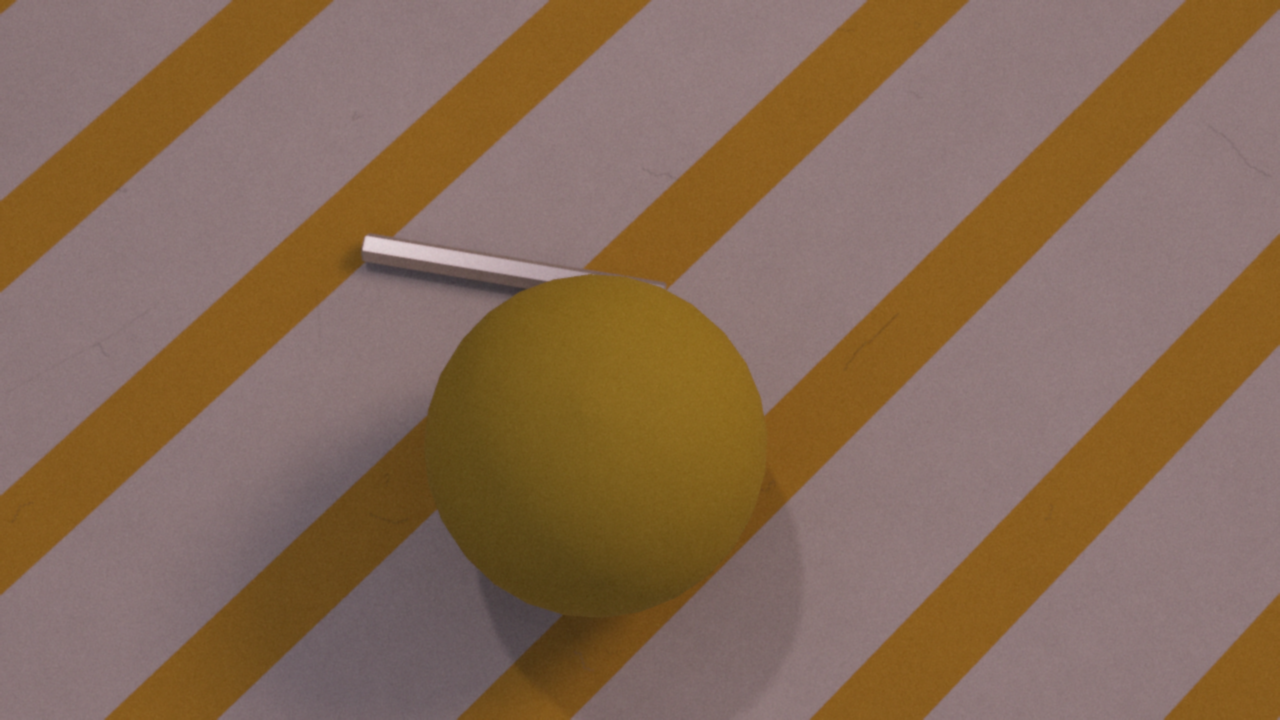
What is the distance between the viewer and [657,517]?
0.222 m

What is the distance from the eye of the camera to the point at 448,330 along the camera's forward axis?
0.887 ft

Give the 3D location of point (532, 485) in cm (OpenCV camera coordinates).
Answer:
(-1.3, 1.6, 22.0)

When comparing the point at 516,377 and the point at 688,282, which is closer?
the point at 516,377

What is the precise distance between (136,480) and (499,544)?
0.069 metres

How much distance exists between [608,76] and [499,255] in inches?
1.36

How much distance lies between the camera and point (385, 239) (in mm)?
270

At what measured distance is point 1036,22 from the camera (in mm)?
283

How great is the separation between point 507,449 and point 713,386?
28 millimetres

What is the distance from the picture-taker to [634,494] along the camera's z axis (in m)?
0.220

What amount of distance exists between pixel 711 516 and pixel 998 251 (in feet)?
0.246

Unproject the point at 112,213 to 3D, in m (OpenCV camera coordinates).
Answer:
(-0.082, -0.023, 0.275)

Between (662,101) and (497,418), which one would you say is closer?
(497,418)

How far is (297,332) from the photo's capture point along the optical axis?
271 mm

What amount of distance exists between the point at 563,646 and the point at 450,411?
0.156 feet

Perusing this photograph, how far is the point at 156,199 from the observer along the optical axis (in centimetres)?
27.6

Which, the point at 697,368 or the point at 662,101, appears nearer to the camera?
the point at 697,368

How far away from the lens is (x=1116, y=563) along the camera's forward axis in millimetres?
261

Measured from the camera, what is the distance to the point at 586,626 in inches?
10.21

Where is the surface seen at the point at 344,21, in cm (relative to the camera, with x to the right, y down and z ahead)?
(-4.7, -5.4, 28.3)

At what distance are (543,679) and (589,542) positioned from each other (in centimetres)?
4.3
